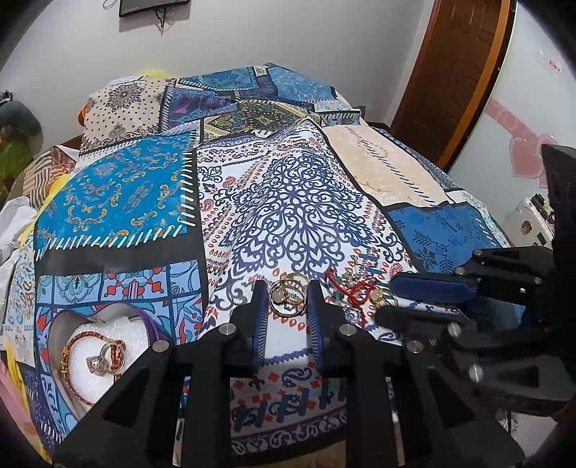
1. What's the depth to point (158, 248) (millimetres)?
Roughly 170 mm.
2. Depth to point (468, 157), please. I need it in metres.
0.853 m from the camera.
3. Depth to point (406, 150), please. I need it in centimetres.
Estimated at 32.5 cm.
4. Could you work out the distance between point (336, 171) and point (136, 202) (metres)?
I get 0.212 m.
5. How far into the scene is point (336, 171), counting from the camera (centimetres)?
Estimated at 21.3 cm.
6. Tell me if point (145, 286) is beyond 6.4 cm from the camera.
yes
